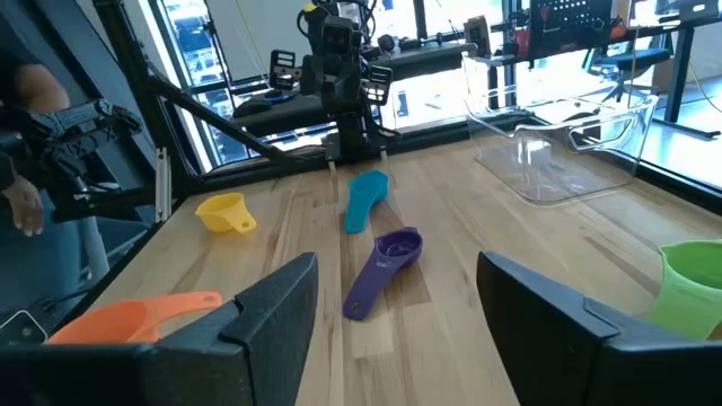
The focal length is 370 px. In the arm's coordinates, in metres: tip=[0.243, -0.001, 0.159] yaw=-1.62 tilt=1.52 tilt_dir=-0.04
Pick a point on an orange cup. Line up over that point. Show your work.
Orange cup: at (121, 323)
Where the gripper would land: below the image
Gap right in the image ≈ -0.260 m
Gap up in the image ≈ 0.164 m
Image right, in the arm's axes = (cos(yaw), sin(yaw)) = (cos(-1.62), sin(-1.62)) = (-0.049, -0.999)
Image up, in the arm's axes = (-sin(yaw), cos(yaw)) = (0.999, -0.049)
Move = gap right × image right + gap up × image up = -0.260 × (-0.049, -0.999) + 0.164 × (0.999, -0.049) = (0.177, 0.252) m
Target = tip + move = (0.243, -0.001) + (0.177, 0.252) = (0.420, 0.251) m
Length of the move = √(0.177² + 0.252²) = 0.308 m
Lined up to begin with (within 0.02 m)? 0.308 ≥ 0.02, so no
